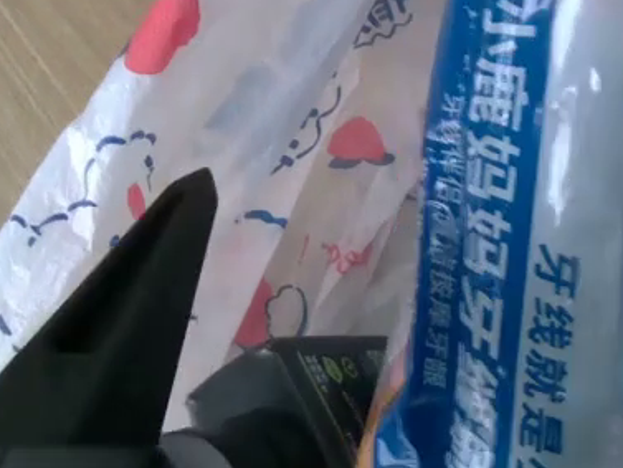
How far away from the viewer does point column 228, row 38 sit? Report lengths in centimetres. ~13.7 centimetres
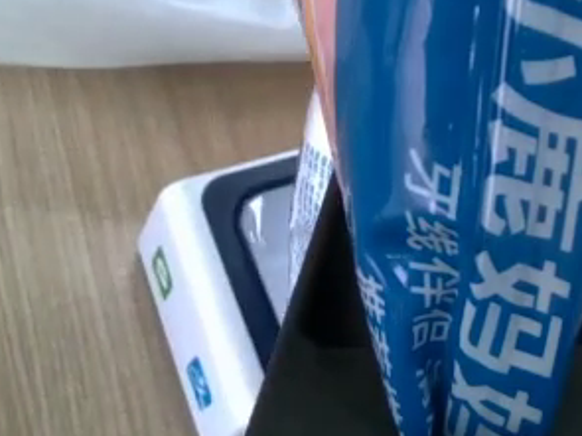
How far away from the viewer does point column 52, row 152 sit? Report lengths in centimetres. ~29.2 centimetres
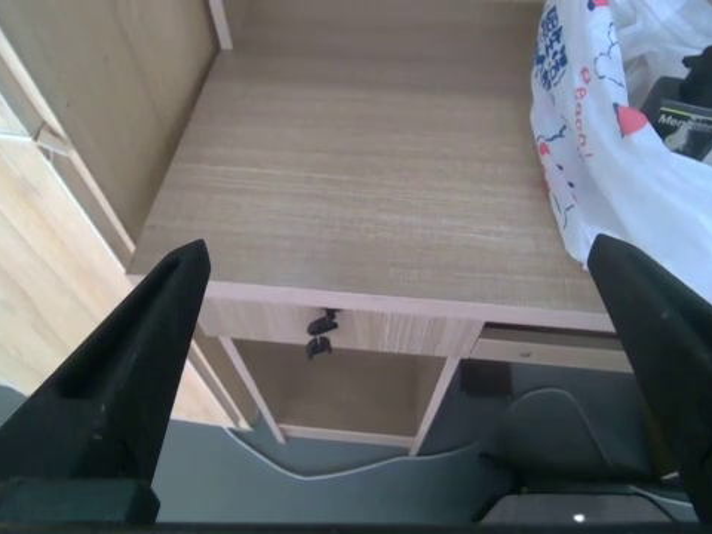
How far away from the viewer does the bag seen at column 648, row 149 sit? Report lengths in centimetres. ~33.5 centimetres
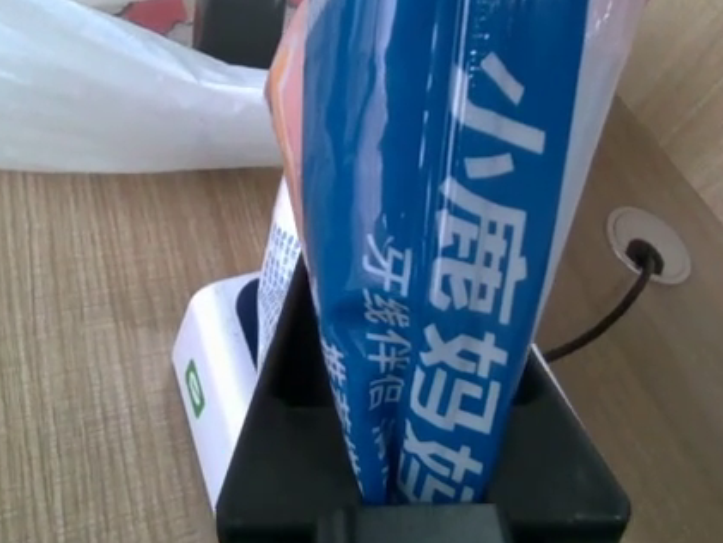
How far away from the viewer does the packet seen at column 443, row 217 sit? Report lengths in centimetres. ~5.5 centimetres
